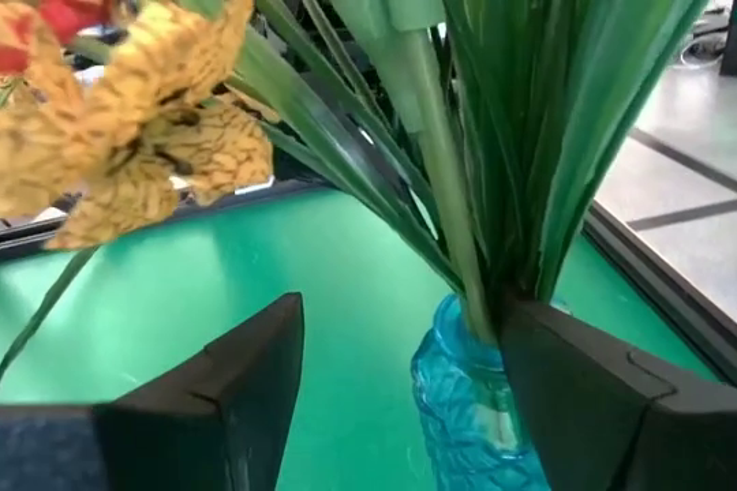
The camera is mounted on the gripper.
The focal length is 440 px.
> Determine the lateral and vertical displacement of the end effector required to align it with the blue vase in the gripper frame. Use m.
0.024 right, 0.039 down
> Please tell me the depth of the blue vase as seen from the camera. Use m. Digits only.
0.120
